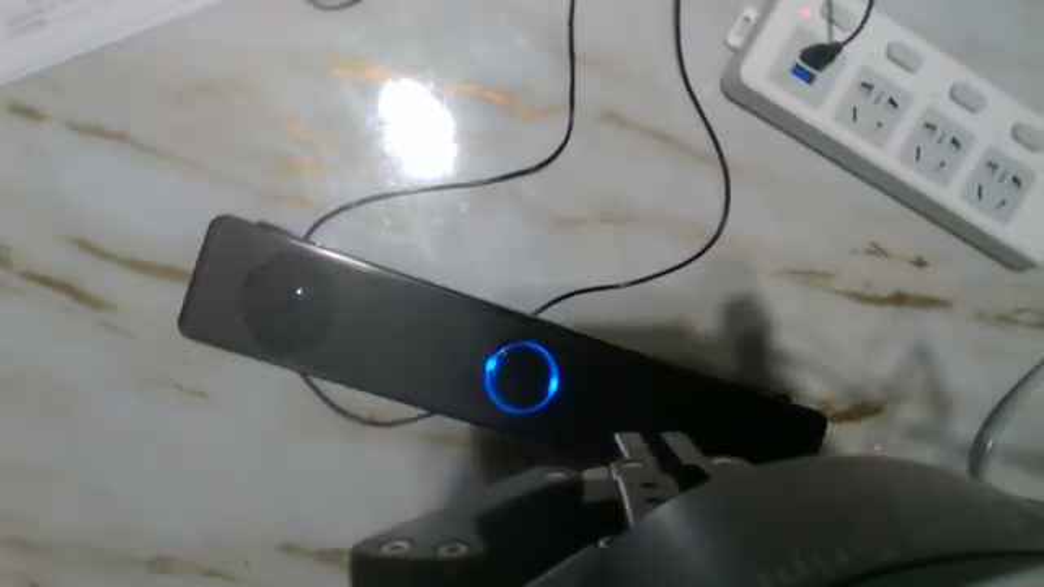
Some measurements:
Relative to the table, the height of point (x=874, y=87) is 0.03 metres.
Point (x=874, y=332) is 0.00 metres above the table.
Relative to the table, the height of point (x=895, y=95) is 0.03 metres.
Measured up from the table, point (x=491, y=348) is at 0.06 metres.
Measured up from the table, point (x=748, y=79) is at 0.03 metres.
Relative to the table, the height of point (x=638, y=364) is 0.06 metres.
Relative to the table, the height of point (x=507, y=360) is 0.06 metres.
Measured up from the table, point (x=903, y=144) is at 0.03 metres.
